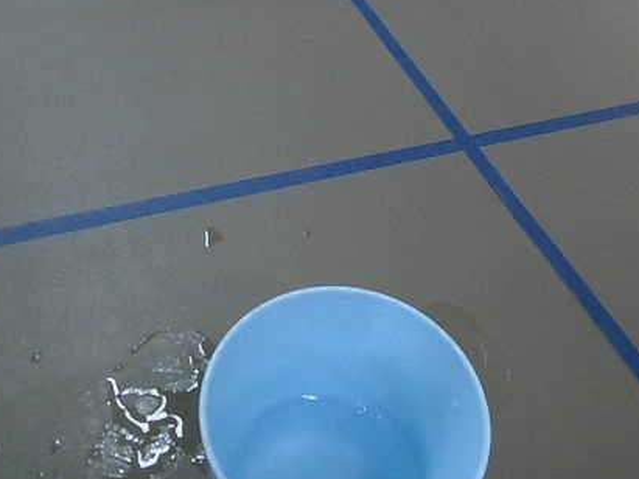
Query: In this image, which is closer: the spot at (335, 436) or the spot at (608, 168)?
Result: spot at (335, 436)
Query: Need the camera-distance difference: the spot at (10, 277) minus the spot at (283, 339). Measure in cm. No need to be exact.
Result: 8
Query: What's the range from the camera to the spot at (426, 146), in cm? No need to be exact.
Result: 40
Query: What is the direct line distance between the spot at (335, 436) and the spot at (358, 330), in cm? No need to be exact.
Result: 5
Query: The spot at (358, 330) is how far from the camera, in cm? No need to be exact.
Result: 23
